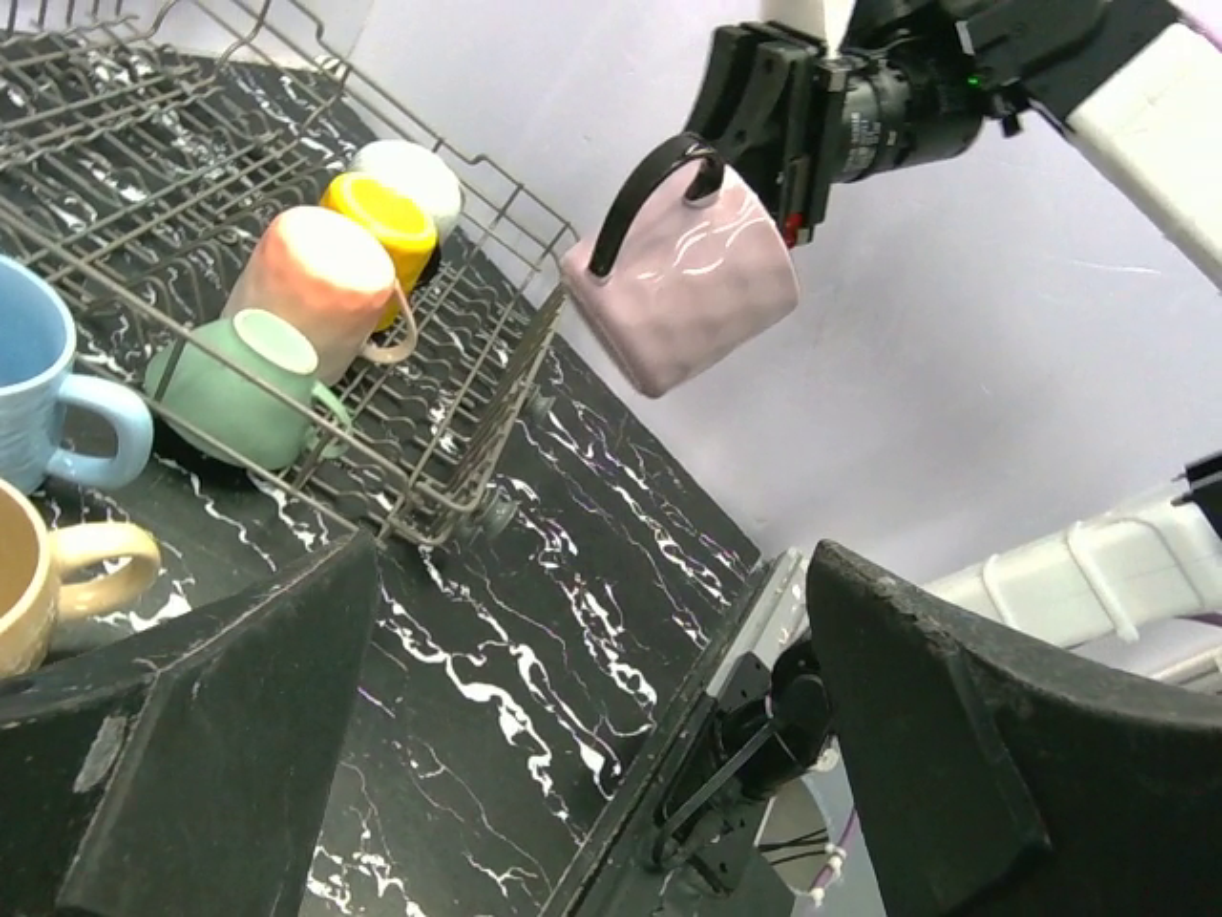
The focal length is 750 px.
**Question:** What's the grasp width for the glossy mauve ceramic mug seen at <684, 276> in centimeters?
**Answer:** It's about 9.0cm across.

**Question:** How much distance separates the camera from the green cup seen at <205, 392> in centimeters?
**Answer:** Its depth is about 39.6cm.

**Question:** What's the camera's distance to the tan cup seen at <41, 558> in centimeters?
**Answer:** I'd estimate 26.5cm.

